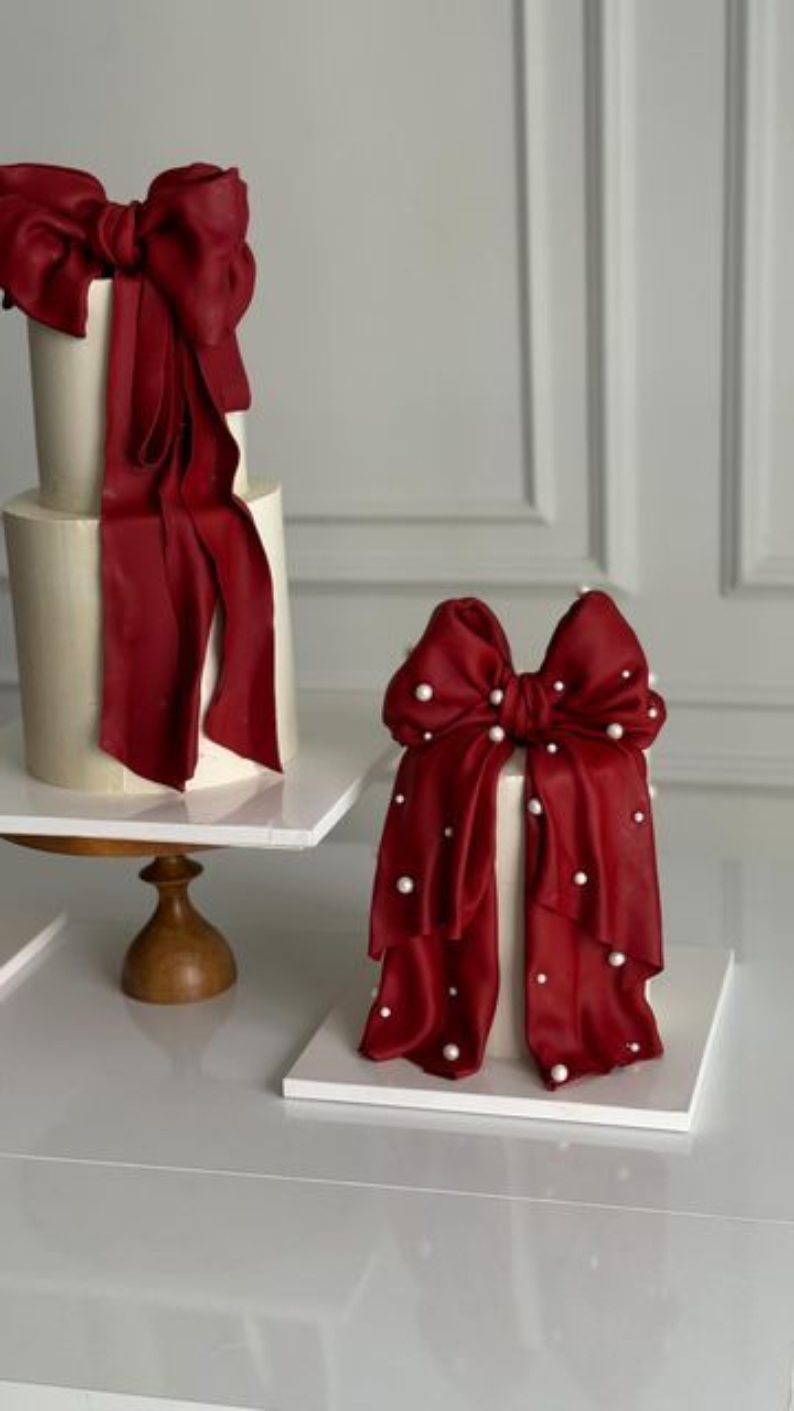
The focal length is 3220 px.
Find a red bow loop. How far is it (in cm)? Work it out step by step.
Position in the image: (199, 250)
Edges: (188, 168), (215, 347)
Span in pixels = sqrt((215 - 188)**2 + (347 - 168)**2) = 181 px
Actual span ~ 8.6 cm
Depth = focal length * actual span / span in pixels = 3220 * 8.6 / 181 = 153.0 cm
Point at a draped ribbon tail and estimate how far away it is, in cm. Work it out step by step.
Position in the image: (148, 589)
Edges: (122, 276), (166, 783)
Span in pixels = sqrt((166 - 122)**2 + (783 - 276)**2) = 509 px
Actual span ~ 24.8 cm
Depth = focal length * actual span / span in pixels = 3220 * 24.8 / 509 = 156.9 cm
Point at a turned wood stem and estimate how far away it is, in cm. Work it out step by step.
Position in the image: (177, 942)
Edges: (173, 856), (179, 1004)
Span in pixels = sqrt((179 - 173)**2 + (1004 - 856)**2) = 148 px
Actual span ~ 7.7 cm
Depth = focal length * actual span / span in pixels = 3220 * 7.7 / 148 = 167.5 cm
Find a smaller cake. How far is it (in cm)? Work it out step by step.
Position in the image: (517, 849)
Edges: (503, 1057), (587, 594)
Span in pixels = sqrt((587 - 503)**2 + (1057 - 594)**2) = 471 px
Actual span ~ 22.5 cm
Depth = focal length * actual span / span in pixels = 3220 * 22.5 / 471 = 153.8 cm
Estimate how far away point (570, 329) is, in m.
2.064
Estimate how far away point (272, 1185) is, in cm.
148.0
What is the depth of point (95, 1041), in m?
1.641
